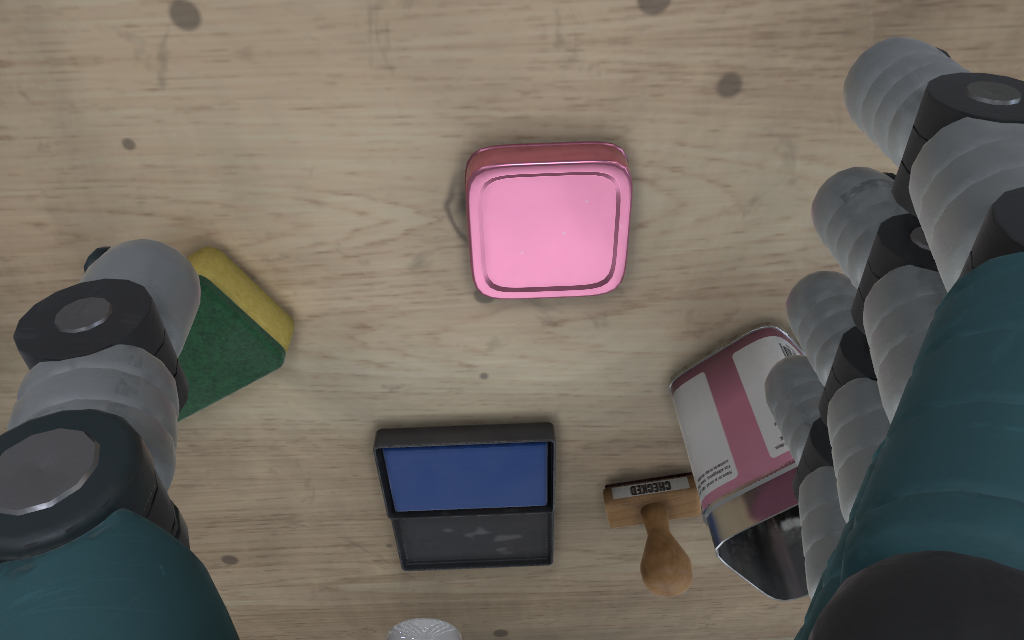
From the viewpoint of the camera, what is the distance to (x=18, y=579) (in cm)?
8.2

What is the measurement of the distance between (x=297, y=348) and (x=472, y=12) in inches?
8.16

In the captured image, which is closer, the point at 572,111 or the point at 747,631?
the point at 572,111

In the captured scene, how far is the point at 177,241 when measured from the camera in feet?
1.214

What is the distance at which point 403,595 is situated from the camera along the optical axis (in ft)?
1.899

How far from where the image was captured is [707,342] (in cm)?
42.3

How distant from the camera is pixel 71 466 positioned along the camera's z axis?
0.306 feet

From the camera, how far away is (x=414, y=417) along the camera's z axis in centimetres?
45.4

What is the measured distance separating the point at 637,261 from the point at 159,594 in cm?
32.7

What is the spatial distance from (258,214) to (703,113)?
0.214 meters

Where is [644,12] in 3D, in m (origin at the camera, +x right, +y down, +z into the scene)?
(0.054, -0.126, 0.307)

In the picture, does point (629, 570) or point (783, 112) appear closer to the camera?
point (783, 112)

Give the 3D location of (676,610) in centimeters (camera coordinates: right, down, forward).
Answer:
(13.3, 23.5, 60.5)

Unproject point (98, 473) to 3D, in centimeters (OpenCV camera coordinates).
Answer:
(-5.1, 1.9, 9.3)

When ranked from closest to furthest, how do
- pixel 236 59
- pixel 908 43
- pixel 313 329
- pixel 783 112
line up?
pixel 908 43, pixel 236 59, pixel 783 112, pixel 313 329

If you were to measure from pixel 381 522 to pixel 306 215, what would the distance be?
24.7 cm

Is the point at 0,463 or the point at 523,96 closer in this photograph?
the point at 0,463

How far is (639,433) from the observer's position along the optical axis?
0.469 metres

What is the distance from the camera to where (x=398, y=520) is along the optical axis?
1.683ft

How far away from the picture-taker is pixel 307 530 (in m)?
0.523

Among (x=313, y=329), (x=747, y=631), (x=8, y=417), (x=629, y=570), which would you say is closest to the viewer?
(x=313, y=329)

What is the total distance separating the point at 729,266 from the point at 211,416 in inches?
12.25
